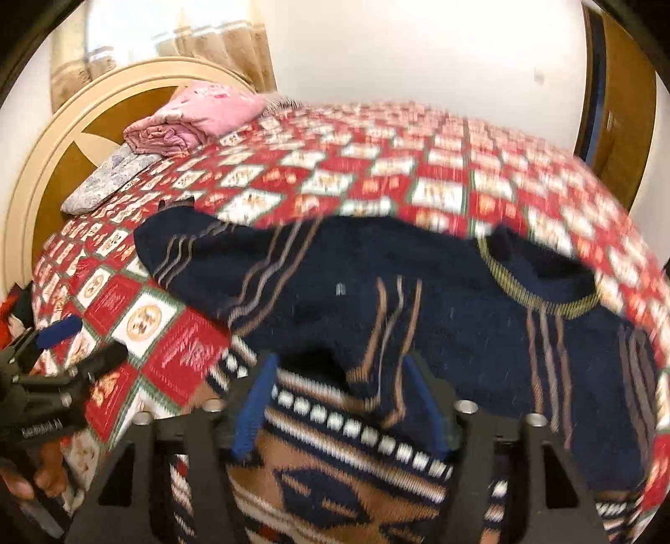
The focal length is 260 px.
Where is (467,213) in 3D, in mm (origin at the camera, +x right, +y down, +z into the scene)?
(176, -102, 308)

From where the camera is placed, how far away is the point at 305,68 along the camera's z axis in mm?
1399

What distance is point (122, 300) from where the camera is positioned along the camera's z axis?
250mm

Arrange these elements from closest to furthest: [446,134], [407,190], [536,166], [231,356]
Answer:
[231,356], [407,190], [536,166], [446,134]

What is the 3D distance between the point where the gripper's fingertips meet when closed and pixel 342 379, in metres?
0.047

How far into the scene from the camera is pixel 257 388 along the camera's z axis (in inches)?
3.35

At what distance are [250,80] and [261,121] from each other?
81.6 cm

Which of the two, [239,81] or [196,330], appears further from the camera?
[239,81]

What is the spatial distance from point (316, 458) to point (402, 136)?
717mm

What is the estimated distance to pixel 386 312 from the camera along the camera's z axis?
0.645ft

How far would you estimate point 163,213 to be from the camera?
325mm

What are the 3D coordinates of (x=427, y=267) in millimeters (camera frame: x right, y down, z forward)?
(83, -19, 228)

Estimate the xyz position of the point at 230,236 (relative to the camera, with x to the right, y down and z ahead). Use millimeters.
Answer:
(-127, -61, 282)

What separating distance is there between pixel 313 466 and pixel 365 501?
0.127ft

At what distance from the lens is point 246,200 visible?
0.388m

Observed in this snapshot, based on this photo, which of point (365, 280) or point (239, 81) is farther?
point (239, 81)

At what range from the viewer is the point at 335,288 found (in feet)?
0.735

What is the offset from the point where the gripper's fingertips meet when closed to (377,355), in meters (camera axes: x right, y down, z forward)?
(0.025, 0.009, 0.038)

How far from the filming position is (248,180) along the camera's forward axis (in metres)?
0.441

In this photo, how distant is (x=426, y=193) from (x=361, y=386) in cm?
30.8

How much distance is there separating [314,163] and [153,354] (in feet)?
1.444

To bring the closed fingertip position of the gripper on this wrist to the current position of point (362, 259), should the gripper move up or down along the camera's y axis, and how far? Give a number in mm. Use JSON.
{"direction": "up", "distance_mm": 64}

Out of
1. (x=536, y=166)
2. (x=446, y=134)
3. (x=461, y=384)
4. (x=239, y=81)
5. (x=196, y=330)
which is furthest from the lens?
(x=239, y=81)

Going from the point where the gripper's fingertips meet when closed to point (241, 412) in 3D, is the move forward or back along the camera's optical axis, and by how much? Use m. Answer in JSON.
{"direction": "back", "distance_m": 0.058}

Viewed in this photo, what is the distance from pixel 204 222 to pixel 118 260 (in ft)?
0.589

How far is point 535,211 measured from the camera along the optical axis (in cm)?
31.4

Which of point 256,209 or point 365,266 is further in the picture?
point 256,209
